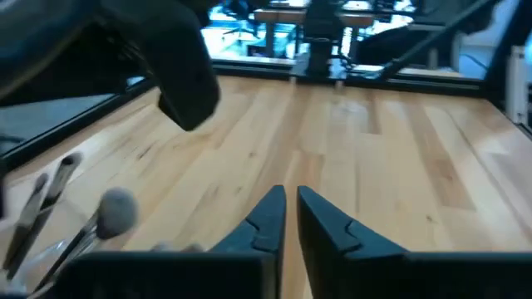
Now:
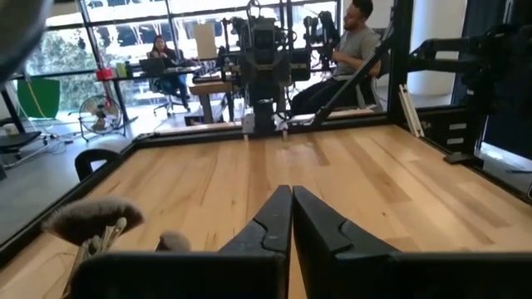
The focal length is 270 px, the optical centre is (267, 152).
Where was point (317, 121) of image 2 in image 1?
[383, 76]
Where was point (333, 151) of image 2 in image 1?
[391, 118]
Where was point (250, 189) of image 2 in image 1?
[276, 143]
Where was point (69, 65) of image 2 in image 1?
out of view
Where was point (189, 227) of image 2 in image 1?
[195, 172]
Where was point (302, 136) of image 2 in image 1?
[359, 91]
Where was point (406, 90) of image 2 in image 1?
[522, 55]
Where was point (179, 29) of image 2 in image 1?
out of view
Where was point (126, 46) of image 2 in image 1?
out of view
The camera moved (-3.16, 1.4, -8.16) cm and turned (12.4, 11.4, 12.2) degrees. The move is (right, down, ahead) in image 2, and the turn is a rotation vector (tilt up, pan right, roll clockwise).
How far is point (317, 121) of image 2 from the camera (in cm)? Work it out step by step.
Same point in image 1: (383, 76)
Lens distortion: small
Without the rotation = (383, 76) rotated by (-12.4, -11.4, -12.2) degrees = (310, 124)
Disparity in x = 310 - 317 = -7 px, too small to triangulate
Depth by eye ~ 74.4 cm
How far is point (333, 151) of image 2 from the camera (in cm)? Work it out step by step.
Same point in image 1: (391, 118)
Lens distortion: small
Without the rotation = (391, 118) rotated by (-12.4, -11.4, -12.2) degrees = (327, 159)
Disparity in y = 159 - 151 = 8 px, too small to triangulate
Depth by eye ~ 60.9 cm
